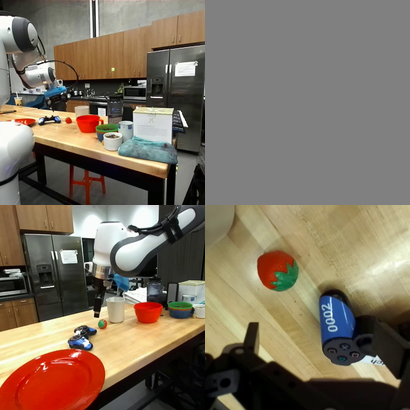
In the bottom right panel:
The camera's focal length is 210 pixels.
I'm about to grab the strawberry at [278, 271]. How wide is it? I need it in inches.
1.7in.

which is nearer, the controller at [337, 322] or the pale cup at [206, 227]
The pale cup.

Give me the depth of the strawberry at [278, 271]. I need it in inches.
8.4in.

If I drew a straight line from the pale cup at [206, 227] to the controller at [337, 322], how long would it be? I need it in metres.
0.159m.

